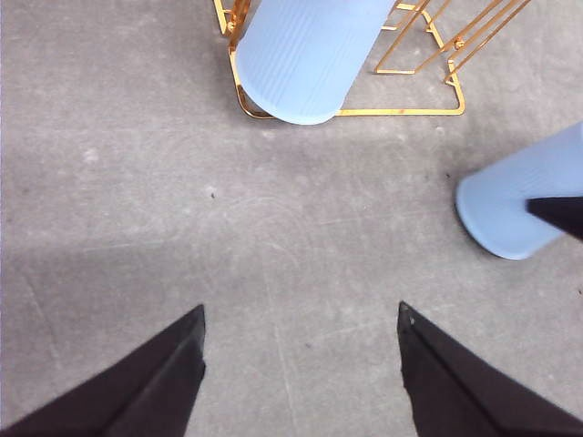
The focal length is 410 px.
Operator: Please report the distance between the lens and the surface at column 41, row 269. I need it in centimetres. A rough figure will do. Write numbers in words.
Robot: Twenty-four centimetres
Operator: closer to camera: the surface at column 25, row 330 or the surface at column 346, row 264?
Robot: The surface at column 25, row 330
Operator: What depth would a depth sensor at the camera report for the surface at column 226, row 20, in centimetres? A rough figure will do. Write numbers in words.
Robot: Thirty-four centimetres
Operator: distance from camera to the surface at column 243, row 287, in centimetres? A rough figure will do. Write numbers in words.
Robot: Twenty-eight centimetres
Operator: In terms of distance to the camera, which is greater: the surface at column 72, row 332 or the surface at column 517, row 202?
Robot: The surface at column 517, row 202
